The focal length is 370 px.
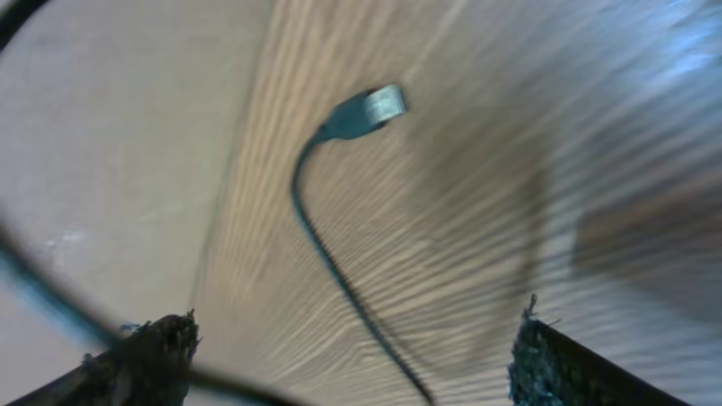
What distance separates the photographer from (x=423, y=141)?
0.471 ft

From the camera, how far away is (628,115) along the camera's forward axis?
0.094m

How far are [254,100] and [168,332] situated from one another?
0.569ft

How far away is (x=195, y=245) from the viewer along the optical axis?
0.391 m

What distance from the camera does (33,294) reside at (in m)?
0.291

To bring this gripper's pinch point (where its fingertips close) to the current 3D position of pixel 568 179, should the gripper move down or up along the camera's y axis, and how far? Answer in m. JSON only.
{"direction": "up", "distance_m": 0.041}

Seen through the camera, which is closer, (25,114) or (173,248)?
(25,114)

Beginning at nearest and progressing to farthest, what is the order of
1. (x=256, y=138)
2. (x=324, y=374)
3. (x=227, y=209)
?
(x=256, y=138), (x=324, y=374), (x=227, y=209)

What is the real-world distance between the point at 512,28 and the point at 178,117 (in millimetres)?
185

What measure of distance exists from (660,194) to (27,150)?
0.252m

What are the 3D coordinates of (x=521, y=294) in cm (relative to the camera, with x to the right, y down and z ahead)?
(6.0, 3.4, 13.3)

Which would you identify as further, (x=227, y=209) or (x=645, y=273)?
(x=227, y=209)

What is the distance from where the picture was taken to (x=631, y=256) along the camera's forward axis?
0.341ft

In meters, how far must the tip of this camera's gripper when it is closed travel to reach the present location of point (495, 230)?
0.068

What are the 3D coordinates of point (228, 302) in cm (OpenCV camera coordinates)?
(-14.3, 11.2, 40.2)

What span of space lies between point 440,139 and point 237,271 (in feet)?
0.890

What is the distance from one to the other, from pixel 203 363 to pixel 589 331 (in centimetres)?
64.3

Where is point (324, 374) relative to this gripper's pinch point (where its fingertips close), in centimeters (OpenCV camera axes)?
(-2.5, 9.8, 18.5)

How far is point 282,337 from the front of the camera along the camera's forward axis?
0.317m

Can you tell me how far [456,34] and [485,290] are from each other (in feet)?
0.313

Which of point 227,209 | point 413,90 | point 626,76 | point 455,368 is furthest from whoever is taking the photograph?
point 227,209

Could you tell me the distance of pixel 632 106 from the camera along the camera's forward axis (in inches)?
3.66

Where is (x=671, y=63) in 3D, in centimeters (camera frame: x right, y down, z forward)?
(7.4, -3.2, 8.5)

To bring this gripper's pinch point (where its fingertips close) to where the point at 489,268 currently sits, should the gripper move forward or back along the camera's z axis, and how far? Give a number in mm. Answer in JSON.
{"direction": "forward", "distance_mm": 45}

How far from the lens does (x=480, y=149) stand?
0.418 feet

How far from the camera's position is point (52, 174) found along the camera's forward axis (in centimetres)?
19.6

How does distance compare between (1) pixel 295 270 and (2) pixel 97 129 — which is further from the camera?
(1) pixel 295 270
